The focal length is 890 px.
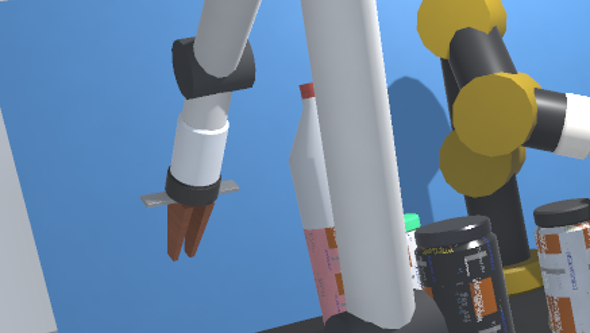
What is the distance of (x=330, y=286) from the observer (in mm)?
967

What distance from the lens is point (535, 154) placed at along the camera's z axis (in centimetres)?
135.5

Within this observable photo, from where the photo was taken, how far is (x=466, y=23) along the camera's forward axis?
107.8 cm

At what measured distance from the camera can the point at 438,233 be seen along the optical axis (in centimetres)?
83.3

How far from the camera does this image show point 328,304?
97.4 centimetres

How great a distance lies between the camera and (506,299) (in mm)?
851

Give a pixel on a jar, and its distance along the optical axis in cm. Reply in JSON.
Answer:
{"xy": [467, 289], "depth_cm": 82.8}

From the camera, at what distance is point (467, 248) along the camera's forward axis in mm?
826

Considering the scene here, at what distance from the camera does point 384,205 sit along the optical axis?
2.000 feet
